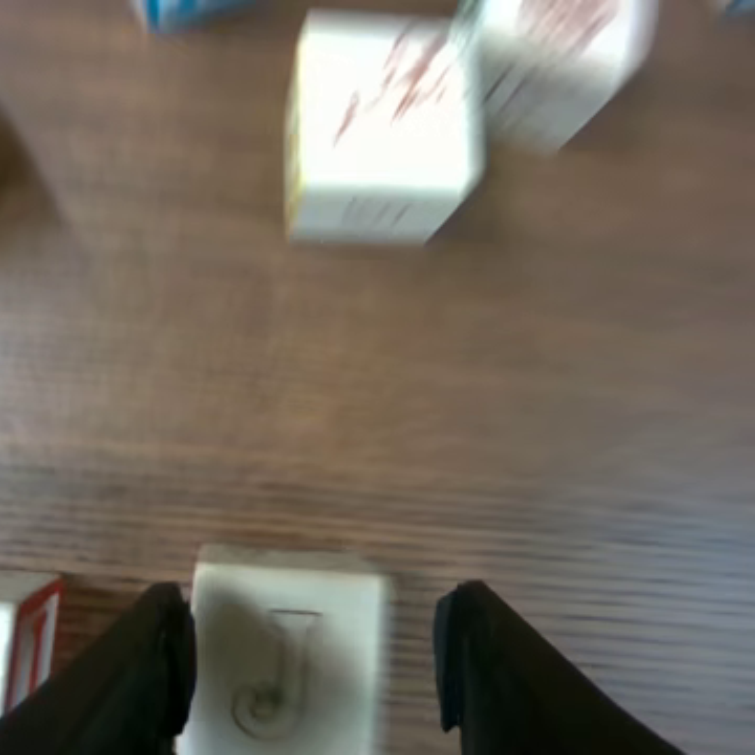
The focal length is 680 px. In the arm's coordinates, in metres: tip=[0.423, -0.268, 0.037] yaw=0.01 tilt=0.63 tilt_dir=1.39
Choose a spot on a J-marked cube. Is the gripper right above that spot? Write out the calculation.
J-marked cube: pixel (284, 655)
Where the gripper would land: (309, 607)
Gap right in the picture ≈ -0.004 m
Gap up in the picture ≈ -0.007 m
Picture right, in the arm's axes = (cos(yaw), sin(yaw)) = (cos(0.01), sin(0.01)) = (1.000, 0.010)
Picture up, in the arm's axes = (-sin(yaw), cos(yaw)) = (-0.010, 1.000)
Move = gap right × picture right + gap up × picture up = -0.004 × (1.000, 0.010) + (-0.007) × (-0.010, 1.000) = (-0.004, -0.007) m
New position = tip + move = (0.423, -0.268) + (-0.004, -0.007) = (0.419, -0.275) m
Length of the move = √((-0.004)² + (-0.007)²) = 0.008 m
Lined up (within 0.02 m)? 0.008 < 0.02, so yes
